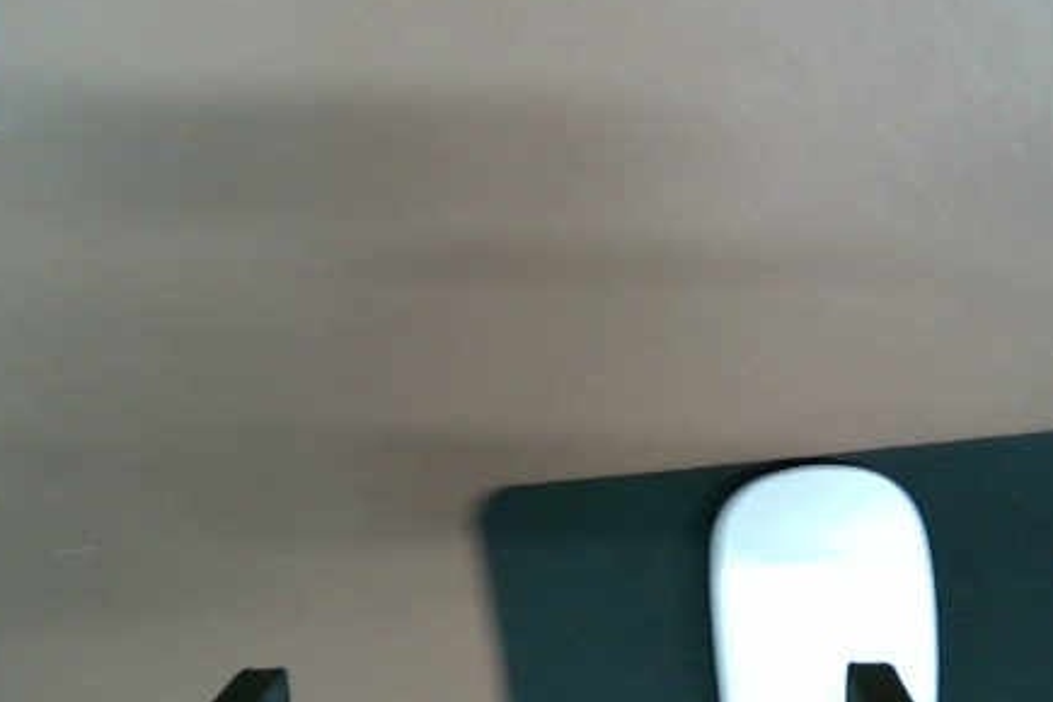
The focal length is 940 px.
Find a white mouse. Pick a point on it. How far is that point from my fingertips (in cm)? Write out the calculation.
Where the fingertips would meet: pixel (573, 682), depth ≈ 16.4 cm
White mouse: pixel (821, 553), depth ≈ 25.3 cm
Ahead = object depth − fingertip depth = 25.3 − 16.4 = 8.9 cm
Right of the fingertips ≈ 6.1 cm
Down from the fingertips ≈ -0.1 cm
Straight-line distance = √(ahead² + right² + down²) = √(8.9² + 6.1² + (-0.1)²) = 10.8 cm
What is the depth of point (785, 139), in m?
0.238
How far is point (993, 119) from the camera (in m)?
0.237
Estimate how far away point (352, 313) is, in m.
0.248
